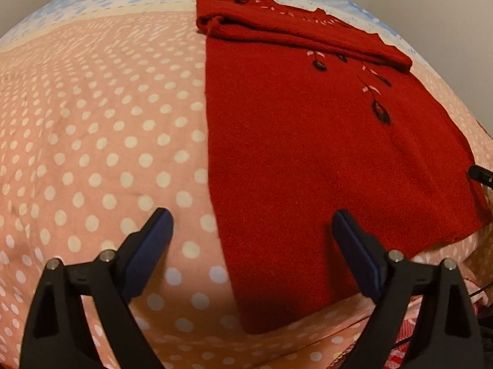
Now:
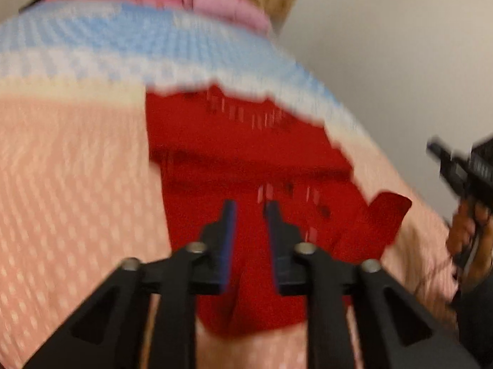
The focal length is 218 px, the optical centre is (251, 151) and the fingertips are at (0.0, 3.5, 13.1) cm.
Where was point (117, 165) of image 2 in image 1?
[165, 34]
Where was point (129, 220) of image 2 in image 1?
[168, 59]
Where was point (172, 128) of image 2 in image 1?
[220, 7]
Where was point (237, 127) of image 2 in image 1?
[287, 16]
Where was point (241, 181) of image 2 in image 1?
[291, 44]
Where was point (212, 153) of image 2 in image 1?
[260, 19]
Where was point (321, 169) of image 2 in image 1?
[377, 51]
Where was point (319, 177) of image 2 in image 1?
[376, 60]
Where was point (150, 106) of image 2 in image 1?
[199, 2]
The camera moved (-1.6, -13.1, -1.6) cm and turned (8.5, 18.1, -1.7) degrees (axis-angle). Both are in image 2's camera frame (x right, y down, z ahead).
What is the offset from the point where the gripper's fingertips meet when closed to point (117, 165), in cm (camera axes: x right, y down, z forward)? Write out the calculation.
Same point in image 1: (165, 34)
Lens distortion: too large to triangulate
Depth ≈ 21.3 cm
Right of the camera ≈ -15.1 cm
Down from the camera ≈ 1.5 cm
From the fingertips = (right, down, depth) − fingertips = (-15.1, 1.5, 21.3) − (0.0, 3.5, 13.1) = (-15.1, -2.0, 8.2) cm
Between the fingers? no
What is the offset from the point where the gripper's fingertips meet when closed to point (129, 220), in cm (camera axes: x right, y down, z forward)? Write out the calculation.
Same point in image 1: (168, 59)
Lens distortion: too large to triangulate
Depth ≈ 17.8 cm
Right of the camera ≈ -11.7 cm
Down from the camera ≈ 6.6 cm
From the fingertips = (right, down, depth) − fingertips = (-11.7, 6.6, 17.8) − (0.0, 3.5, 13.1) = (-11.7, 3.1, 4.7) cm
Between the fingers? no
